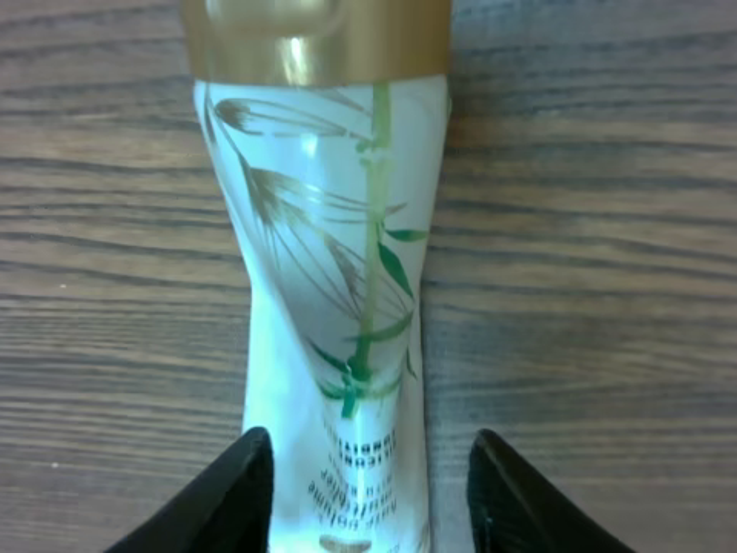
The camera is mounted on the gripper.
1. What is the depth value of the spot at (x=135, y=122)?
Approximately 12.8 centimeters.
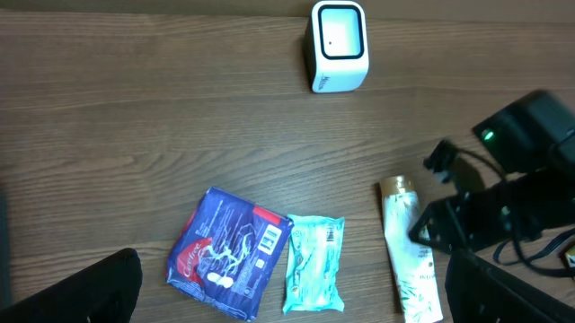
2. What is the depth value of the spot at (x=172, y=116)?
Approximately 44.4 centimeters.
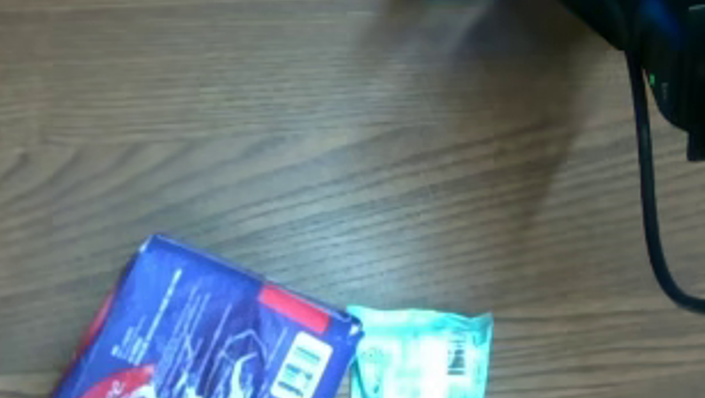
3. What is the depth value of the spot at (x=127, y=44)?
Approximately 45.0 centimeters.
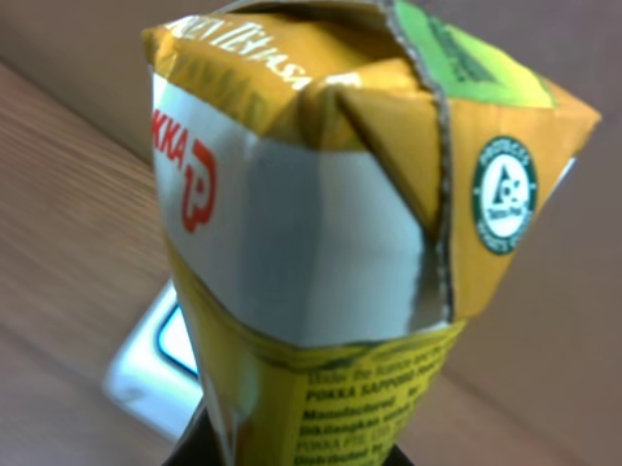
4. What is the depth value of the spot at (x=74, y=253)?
Approximately 30.0 centimeters.
